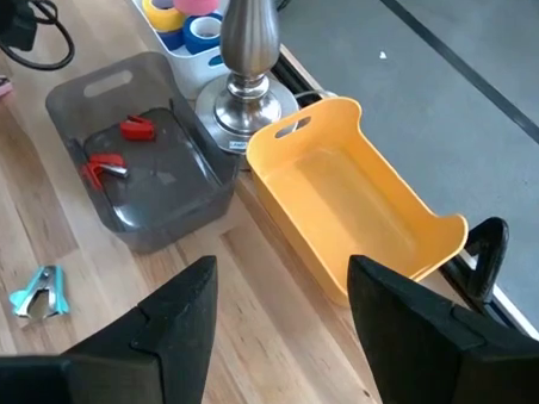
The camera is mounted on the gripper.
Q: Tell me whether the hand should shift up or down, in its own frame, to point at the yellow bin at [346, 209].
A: Move the gripper down.
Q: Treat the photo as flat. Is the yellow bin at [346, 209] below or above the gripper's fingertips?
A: The yellow bin at [346, 209] appears above the gripper's fingertips in the photo.
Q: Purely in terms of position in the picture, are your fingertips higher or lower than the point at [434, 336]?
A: The fingertips are higher in the picture.
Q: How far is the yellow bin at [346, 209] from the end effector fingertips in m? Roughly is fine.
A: Around 0.35 m, I'd say.
